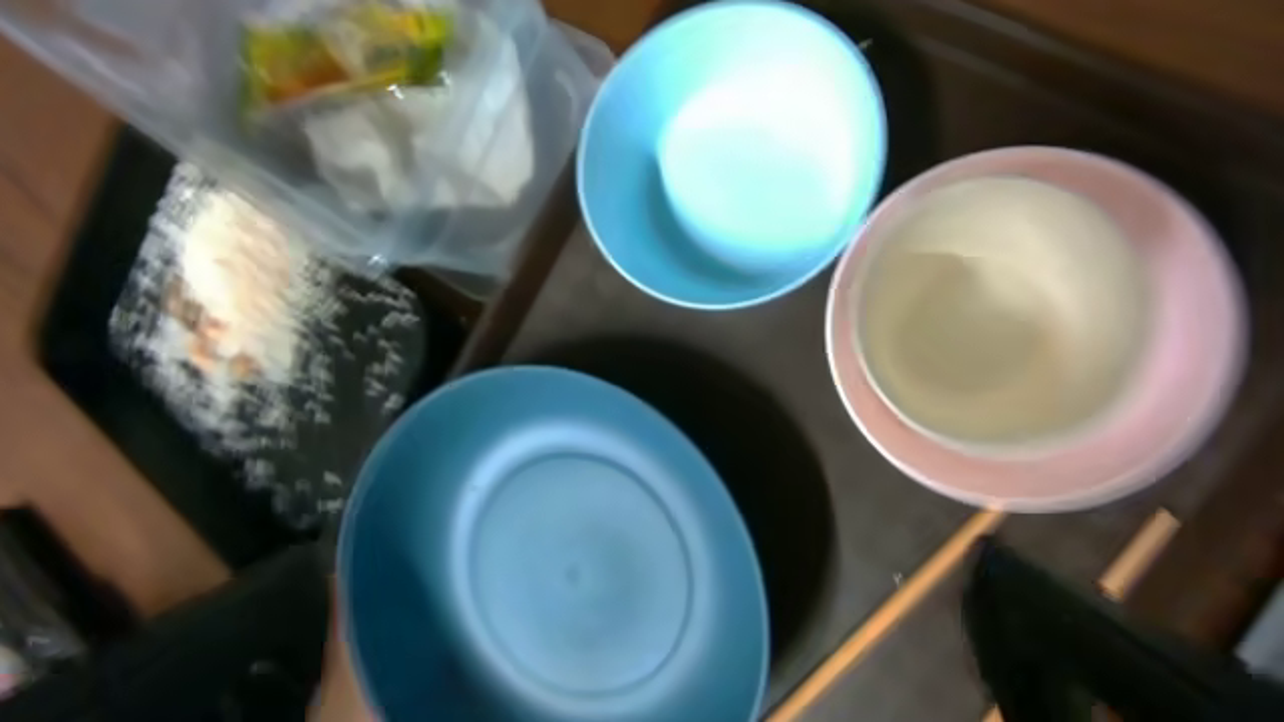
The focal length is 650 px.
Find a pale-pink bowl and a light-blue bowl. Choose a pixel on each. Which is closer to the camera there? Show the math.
Pale-pink bowl: pixel (1184, 301), depth ≈ 20.0 cm
Light-blue bowl: pixel (733, 149), depth ≈ 29.4 cm
Compare the depths: 20.0 < 29.4
Answer: pale-pink bowl
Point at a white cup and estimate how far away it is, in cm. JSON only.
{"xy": [996, 311], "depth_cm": 25.1}
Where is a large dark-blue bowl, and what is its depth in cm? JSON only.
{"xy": [552, 552], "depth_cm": 32.1}
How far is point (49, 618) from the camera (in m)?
0.423
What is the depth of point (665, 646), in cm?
30.0
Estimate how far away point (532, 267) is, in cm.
32.6
